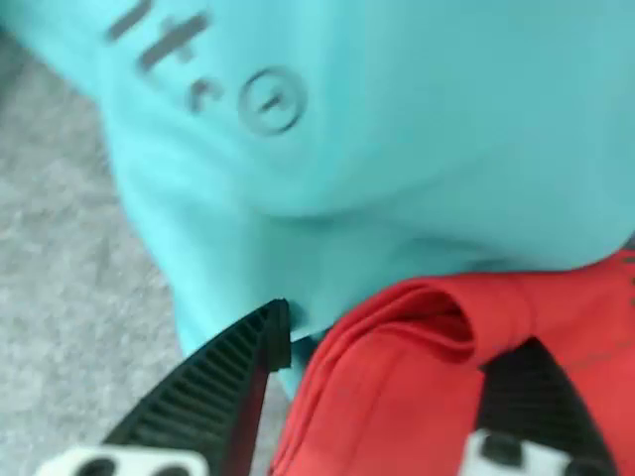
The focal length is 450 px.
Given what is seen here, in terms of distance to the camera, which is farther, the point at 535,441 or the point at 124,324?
the point at 124,324

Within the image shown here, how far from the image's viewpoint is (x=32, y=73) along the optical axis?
12.1 cm

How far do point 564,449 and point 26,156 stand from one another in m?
0.15

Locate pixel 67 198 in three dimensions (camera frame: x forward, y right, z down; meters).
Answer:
(0.133, -0.073, -0.012)

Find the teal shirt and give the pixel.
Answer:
[396, 128]

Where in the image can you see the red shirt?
(396,398)

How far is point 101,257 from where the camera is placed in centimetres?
13.9

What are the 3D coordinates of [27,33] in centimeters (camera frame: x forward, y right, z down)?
(11.4, -7.4, -5.3)

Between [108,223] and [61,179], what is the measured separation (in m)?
0.02

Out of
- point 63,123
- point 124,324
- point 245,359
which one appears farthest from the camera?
point 124,324

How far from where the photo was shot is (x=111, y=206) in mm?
134

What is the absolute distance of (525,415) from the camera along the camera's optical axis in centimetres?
8.7

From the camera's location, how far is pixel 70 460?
0.07 m

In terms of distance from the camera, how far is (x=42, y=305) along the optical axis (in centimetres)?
14.3

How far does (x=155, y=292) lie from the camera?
144mm

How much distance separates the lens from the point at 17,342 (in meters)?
0.15

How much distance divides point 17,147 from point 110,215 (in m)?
0.03

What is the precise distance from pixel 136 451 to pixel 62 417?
0.10m

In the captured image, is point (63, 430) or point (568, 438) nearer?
point (568, 438)
